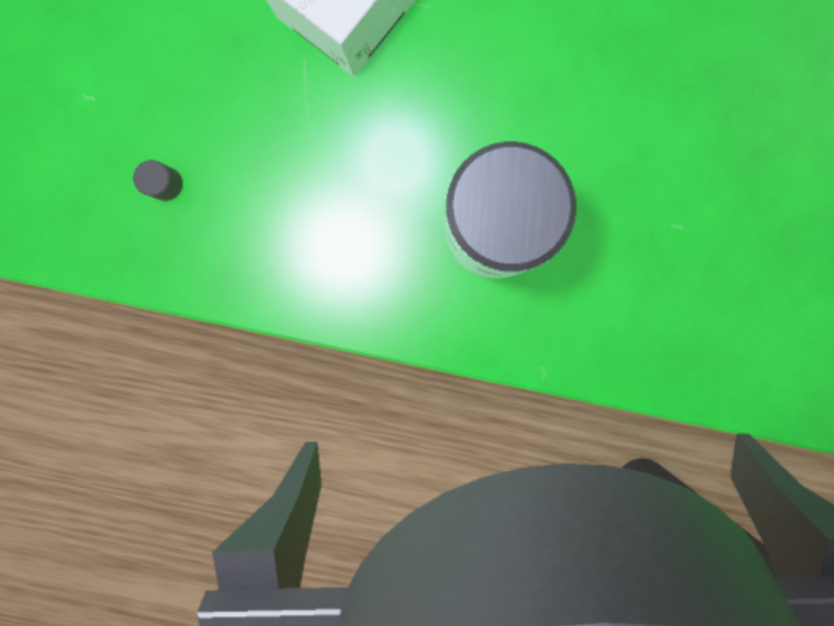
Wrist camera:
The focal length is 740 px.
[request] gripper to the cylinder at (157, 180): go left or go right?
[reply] left
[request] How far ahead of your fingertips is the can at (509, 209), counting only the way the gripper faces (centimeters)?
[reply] 20.9
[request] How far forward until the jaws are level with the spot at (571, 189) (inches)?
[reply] 8.5
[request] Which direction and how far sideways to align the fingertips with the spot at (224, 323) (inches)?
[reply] left by 6.5
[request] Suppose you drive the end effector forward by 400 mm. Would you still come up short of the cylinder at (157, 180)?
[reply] no
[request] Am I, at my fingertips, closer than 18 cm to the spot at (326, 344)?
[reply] no
